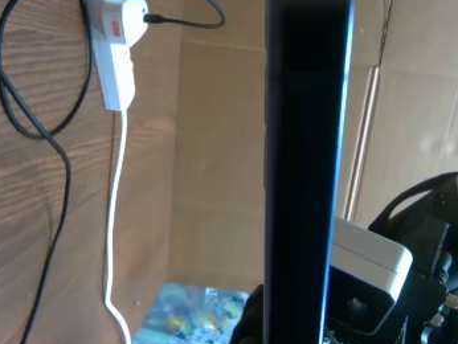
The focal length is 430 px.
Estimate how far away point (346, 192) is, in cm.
103.6
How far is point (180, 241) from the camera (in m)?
1.08
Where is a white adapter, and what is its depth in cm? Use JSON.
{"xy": [117, 7], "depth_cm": 47.3}
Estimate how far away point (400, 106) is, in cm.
96.8
